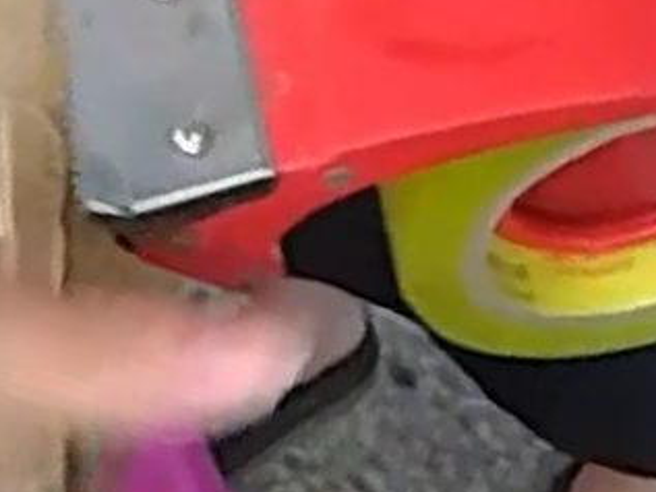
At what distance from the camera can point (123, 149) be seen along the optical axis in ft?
0.952

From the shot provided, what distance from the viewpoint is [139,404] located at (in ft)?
0.770

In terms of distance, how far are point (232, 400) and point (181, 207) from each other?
0.185ft

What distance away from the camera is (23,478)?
263 mm

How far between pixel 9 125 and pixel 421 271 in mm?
95

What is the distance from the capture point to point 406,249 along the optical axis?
0.341 metres

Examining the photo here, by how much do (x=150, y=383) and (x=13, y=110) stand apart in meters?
0.085

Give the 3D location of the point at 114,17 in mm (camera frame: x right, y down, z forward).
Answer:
(-40, -43, 305)

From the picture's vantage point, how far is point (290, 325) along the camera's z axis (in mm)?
243

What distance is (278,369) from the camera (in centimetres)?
23.9

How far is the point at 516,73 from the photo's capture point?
0.949 feet

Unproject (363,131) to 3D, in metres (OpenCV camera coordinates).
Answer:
(0.006, -0.020, 0.282)

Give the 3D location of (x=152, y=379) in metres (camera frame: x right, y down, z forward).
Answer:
(-0.025, 0.019, 0.236)

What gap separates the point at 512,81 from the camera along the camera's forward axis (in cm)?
28.7

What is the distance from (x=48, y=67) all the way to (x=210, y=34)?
0.103 ft

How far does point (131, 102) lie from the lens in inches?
11.63

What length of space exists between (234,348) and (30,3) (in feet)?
0.343
